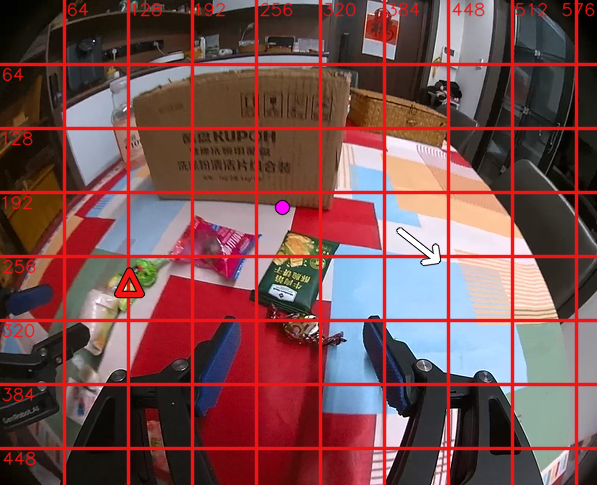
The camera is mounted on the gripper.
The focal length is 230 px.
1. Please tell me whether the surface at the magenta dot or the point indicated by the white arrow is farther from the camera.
The surface at the magenta dot
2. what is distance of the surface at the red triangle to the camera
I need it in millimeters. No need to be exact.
173 mm
